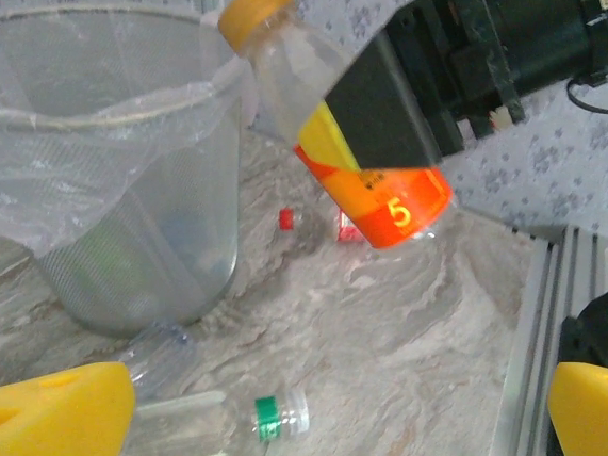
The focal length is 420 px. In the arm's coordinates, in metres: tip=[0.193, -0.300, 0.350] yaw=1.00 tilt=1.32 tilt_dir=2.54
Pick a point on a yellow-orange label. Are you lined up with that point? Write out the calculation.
Yellow-orange label: at (391, 205)
Spot straight below the gripper: below the image
Offset right in the image ~ 0.030 m
Offset up in the image ~ 0.127 m
Image right, in the arm's axes = (cos(yaw), sin(yaw)) = (cos(1.00), sin(1.00)) = (0.540, 0.841)
Image up, in the arm's axes = (-sin(yaw), cos(yaw)) = (-0.841, 0.540)
Move = offset right * image right + offset up * image up = 0.030 * (0.540, 0.841) + 0.127 * (-0.841, 0.540) = (-0.091, 0.094) m
New position = tip + move = (0.193, -0.300) + (-0.091, 0.094) = (0.102, -0.206) m
Length of the move = sqrt((-0.091)**2 + 0.094**2) = 0.131 m
Lined up (within 0.02 m)? 0.131 >= 0.02, so no
